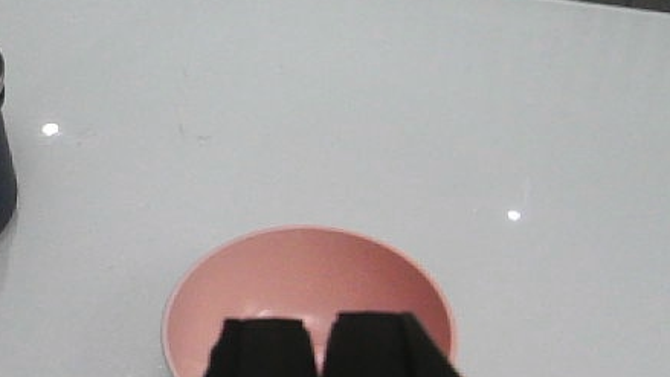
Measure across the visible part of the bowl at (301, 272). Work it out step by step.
Real size ≈ 13.3 cm
Edge pixels: (164, 321), (433, 282)
Apparent size = √((433 − 164)² + (321 − 282)²) = 272 px
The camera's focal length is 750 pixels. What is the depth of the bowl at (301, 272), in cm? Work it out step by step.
Distance = focal length × real size ÷ apparent size = 750 × 13.3 ÷ 272 = 36.7 cm
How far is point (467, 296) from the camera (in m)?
0.45
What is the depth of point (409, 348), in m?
0.10
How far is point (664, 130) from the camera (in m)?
0.61
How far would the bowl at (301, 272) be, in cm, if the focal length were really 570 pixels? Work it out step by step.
Distance = focal length × real size ÷ apparent size = 570 × 13.3 ÷ 272 = 27.9 cm
